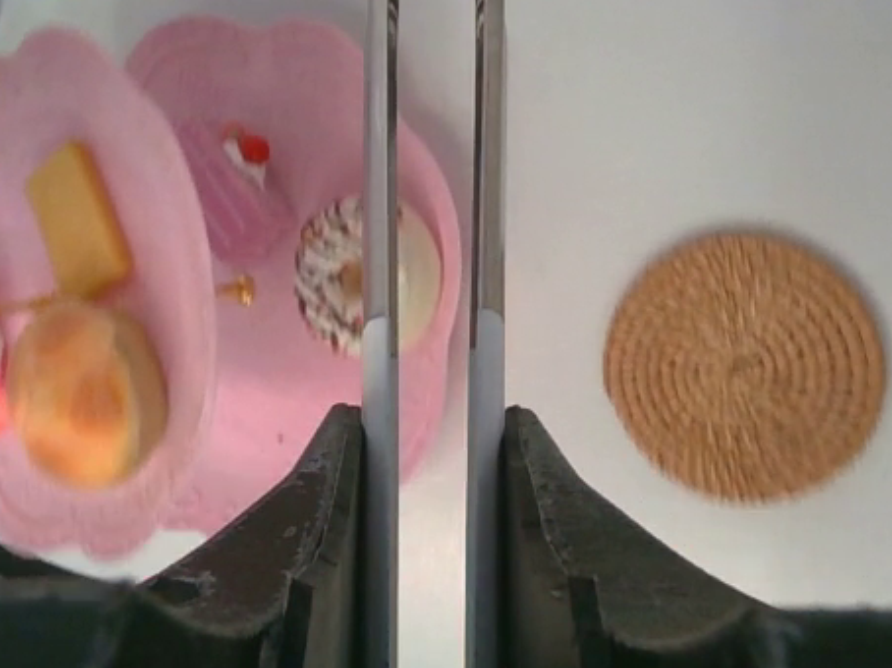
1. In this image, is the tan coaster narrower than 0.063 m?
No.
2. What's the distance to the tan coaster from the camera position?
About 0.310 m.
